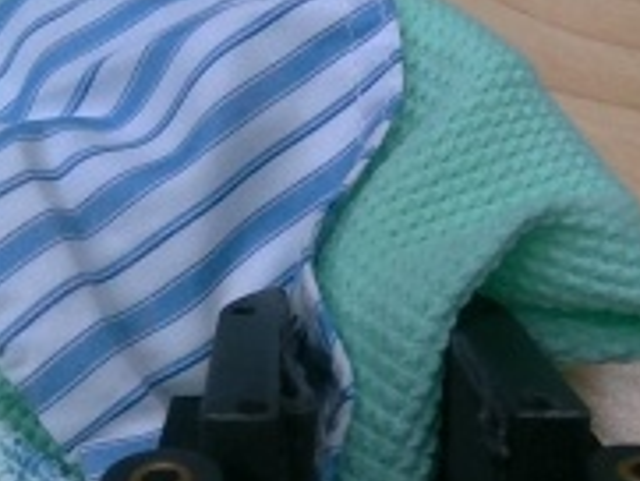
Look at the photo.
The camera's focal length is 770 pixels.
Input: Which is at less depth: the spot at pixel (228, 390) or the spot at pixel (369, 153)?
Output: The spot at pixel (228, 390)
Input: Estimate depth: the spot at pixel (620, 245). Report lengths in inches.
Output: 3.4 inches
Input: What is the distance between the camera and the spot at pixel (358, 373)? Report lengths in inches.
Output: 3.3 inches
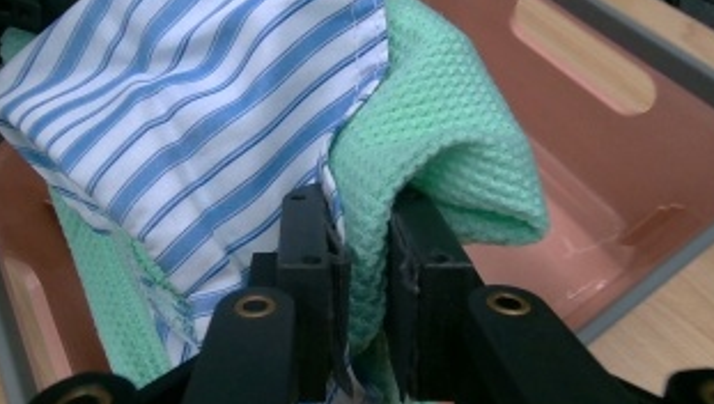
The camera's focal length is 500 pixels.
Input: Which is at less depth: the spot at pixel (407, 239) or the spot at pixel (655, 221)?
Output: The spot at pixel (407, 239)
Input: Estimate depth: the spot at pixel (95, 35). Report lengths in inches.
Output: 4.0 inches
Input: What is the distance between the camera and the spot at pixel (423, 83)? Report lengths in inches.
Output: 3.6 inches
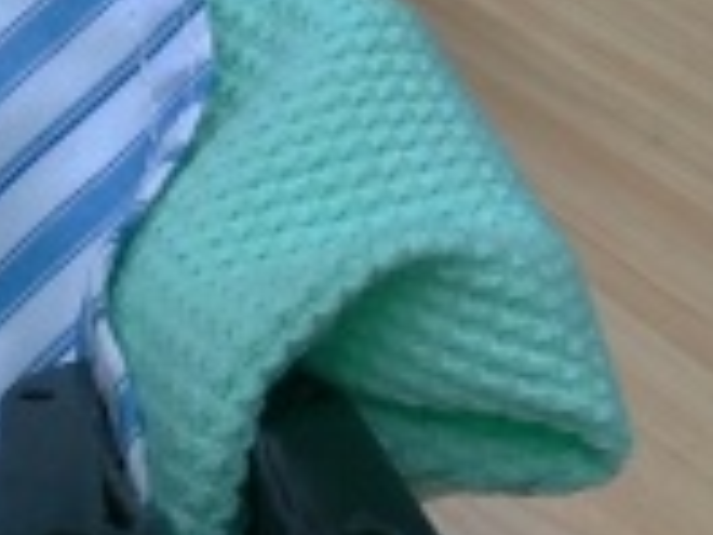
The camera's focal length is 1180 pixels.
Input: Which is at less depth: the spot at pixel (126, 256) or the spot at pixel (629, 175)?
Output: The spot at pixel (126, 256)
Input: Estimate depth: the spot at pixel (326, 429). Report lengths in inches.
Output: 3.5 inches
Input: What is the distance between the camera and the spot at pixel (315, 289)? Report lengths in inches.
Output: 3.5 inches
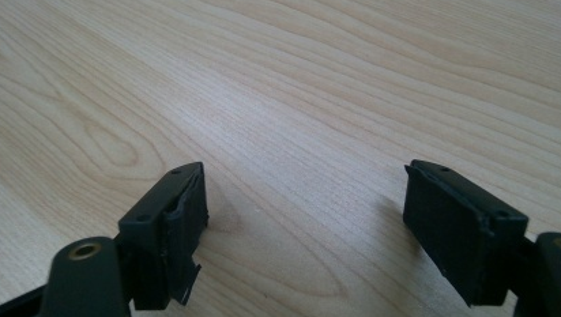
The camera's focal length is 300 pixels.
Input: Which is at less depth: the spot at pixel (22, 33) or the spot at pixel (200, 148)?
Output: The spot at pixel (200, 148)
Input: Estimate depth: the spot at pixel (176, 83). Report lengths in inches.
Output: 5.4 inches
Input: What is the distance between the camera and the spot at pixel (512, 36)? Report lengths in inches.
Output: 6.0 inches
